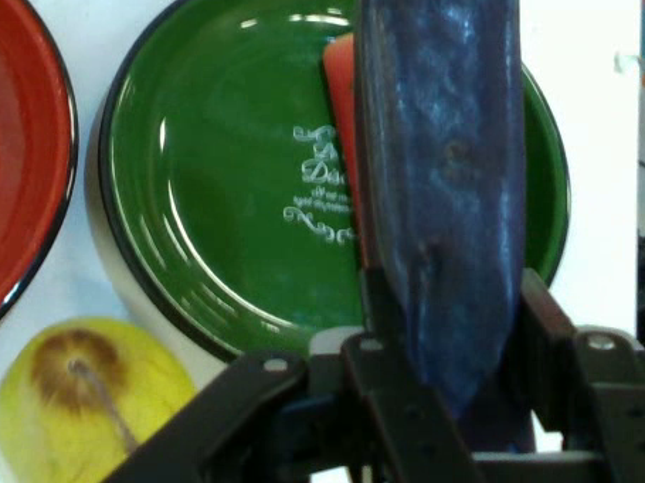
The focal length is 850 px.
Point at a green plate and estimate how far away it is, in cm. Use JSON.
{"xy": [223, 225], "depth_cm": 39.9}
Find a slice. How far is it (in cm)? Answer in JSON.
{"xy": [339, 114], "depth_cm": 42.3}
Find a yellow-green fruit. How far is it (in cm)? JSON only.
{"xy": [90, 408], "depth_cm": 28.3}
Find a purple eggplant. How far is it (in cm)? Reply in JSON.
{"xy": [437, 114], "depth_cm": 16.3}
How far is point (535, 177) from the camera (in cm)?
41.9
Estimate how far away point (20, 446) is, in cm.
29.6
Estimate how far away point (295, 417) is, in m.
0.130
